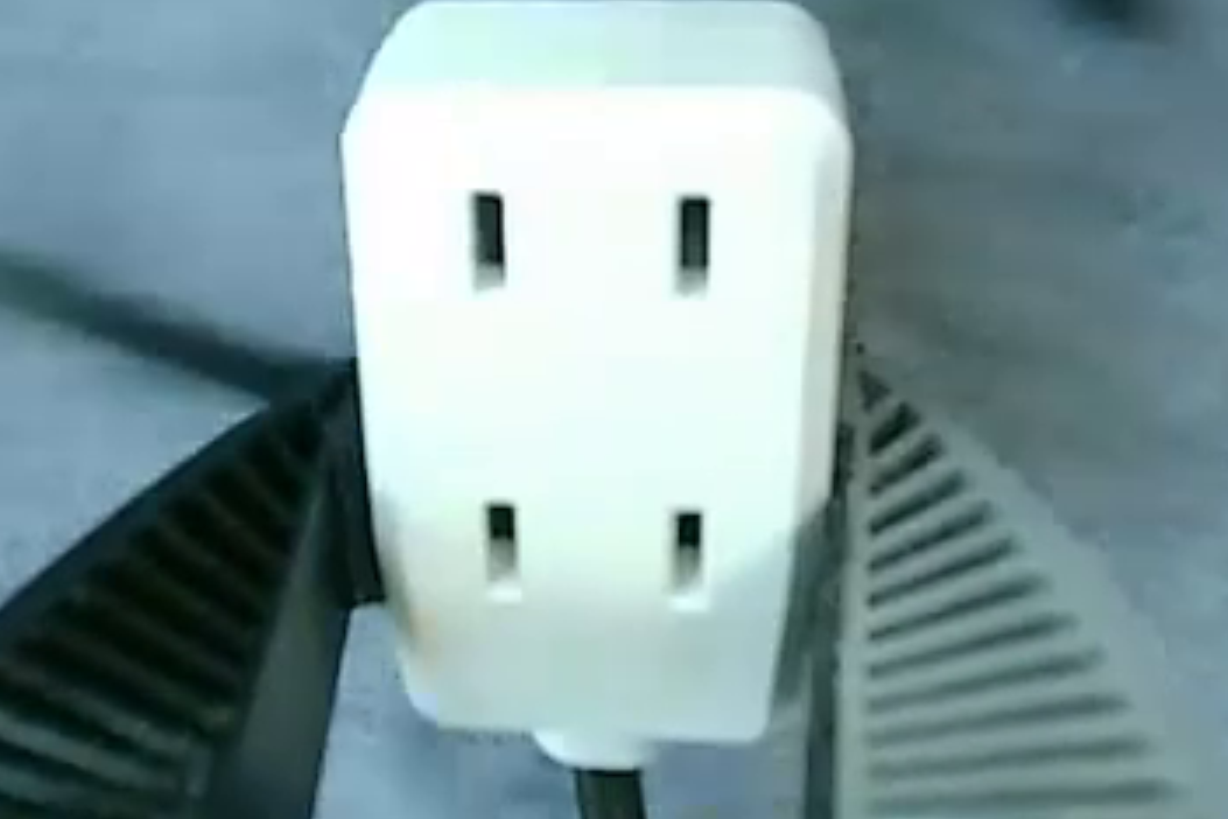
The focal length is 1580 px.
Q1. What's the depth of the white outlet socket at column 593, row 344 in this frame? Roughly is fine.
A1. About 11 cm

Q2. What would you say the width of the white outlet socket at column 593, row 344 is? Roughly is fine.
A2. About 3 cm

